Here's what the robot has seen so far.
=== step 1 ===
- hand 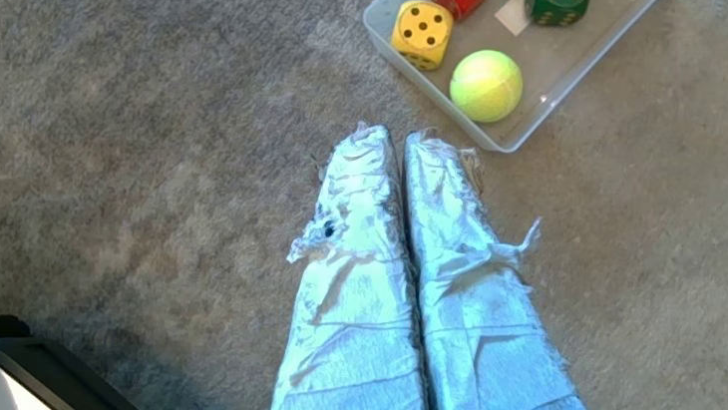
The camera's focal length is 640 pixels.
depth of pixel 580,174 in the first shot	63 centimetres
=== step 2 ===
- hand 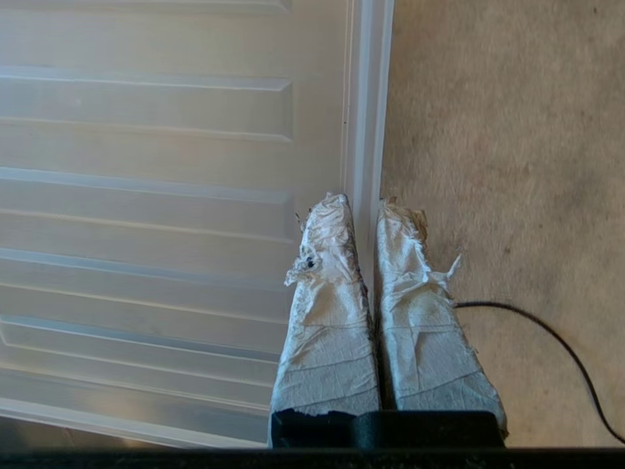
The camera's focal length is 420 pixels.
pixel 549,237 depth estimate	55 centimetres
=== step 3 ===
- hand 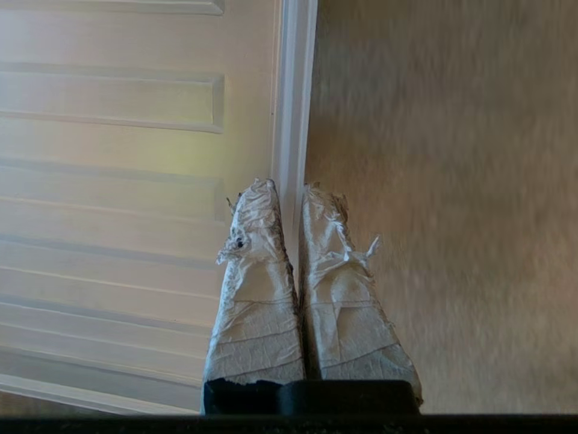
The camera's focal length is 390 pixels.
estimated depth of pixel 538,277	30 centimetres
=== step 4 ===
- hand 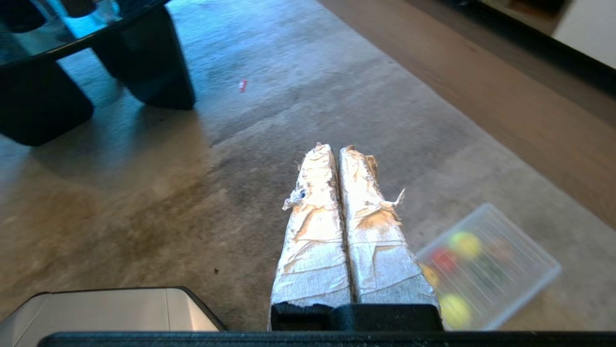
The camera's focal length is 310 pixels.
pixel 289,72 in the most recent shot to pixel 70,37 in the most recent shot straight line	69 centimetres
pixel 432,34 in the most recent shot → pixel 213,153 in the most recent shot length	96 centimetres
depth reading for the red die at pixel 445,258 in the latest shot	65 centimetres
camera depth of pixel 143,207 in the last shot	84 centimetres
